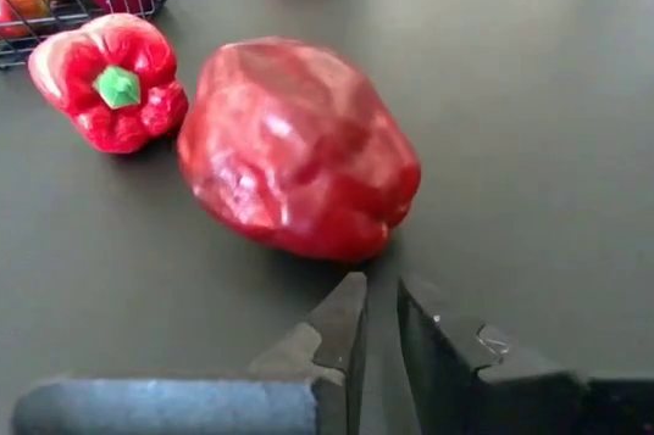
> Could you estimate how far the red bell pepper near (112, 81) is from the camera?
That's 17.6 cm.
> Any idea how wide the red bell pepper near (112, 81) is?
Looks like 5.7 cm.
